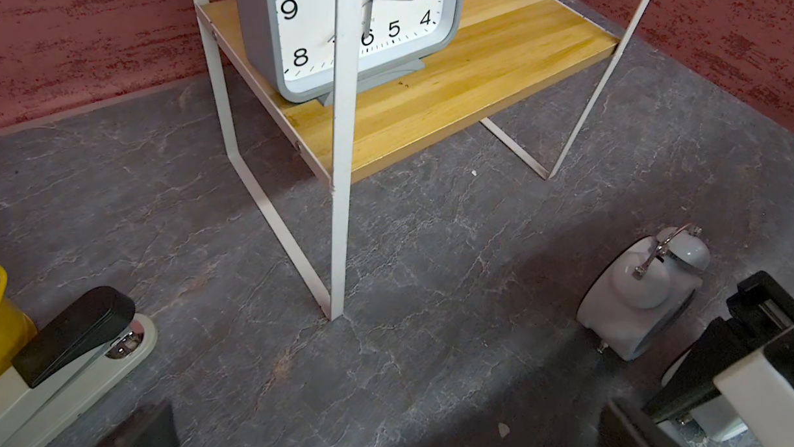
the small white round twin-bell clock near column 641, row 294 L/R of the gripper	right
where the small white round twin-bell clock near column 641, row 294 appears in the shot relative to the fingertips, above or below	above
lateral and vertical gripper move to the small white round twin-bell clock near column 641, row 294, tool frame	7.0 inches to the right / 4.6 inches down
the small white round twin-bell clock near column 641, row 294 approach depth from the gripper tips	6.7 inches
